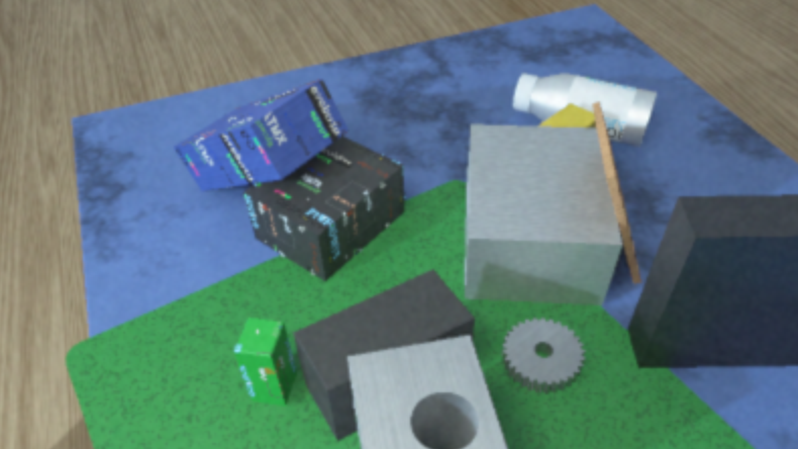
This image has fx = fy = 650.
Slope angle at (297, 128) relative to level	59°
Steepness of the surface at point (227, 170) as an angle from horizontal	90°
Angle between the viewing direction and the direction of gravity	46°
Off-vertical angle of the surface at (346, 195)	89°
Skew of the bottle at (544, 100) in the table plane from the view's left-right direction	25°
